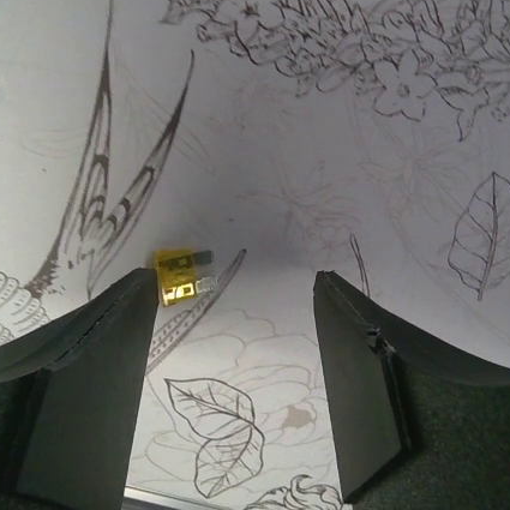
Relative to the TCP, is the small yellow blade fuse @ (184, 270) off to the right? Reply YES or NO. NO
